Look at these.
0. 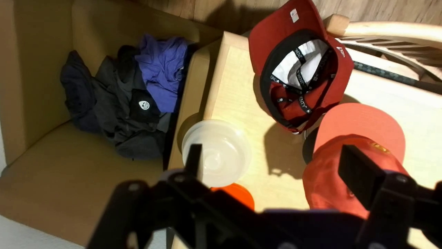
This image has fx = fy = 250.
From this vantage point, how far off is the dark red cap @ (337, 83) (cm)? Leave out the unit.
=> 47.0
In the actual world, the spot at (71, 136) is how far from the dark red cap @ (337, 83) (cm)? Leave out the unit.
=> 104.6
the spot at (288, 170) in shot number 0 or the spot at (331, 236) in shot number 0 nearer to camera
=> spot at (331, 236) in shot number 0
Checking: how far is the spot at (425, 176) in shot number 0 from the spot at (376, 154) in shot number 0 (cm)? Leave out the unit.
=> 36.7
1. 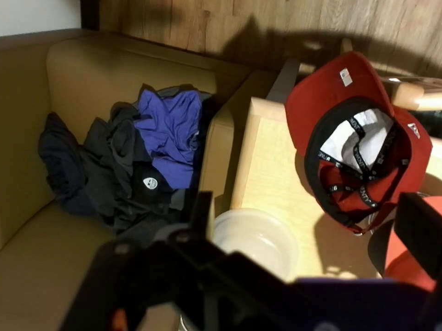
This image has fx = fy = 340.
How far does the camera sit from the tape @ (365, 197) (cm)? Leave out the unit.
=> 50.1
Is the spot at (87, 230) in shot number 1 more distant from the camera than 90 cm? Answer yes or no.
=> yes
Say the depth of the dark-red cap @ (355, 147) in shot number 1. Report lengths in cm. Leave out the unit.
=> 53.5
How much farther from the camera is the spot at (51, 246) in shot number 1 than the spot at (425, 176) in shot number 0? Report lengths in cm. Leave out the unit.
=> 40.8
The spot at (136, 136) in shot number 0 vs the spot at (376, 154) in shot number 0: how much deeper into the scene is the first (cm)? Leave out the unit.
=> 57.3
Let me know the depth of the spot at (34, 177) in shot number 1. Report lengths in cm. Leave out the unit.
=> 108.7
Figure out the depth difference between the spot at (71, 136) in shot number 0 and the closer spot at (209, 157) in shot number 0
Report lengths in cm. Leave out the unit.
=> 40.2
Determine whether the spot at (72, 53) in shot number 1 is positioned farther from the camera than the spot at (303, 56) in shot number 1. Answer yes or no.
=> no
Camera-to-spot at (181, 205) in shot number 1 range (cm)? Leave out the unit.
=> 99.2
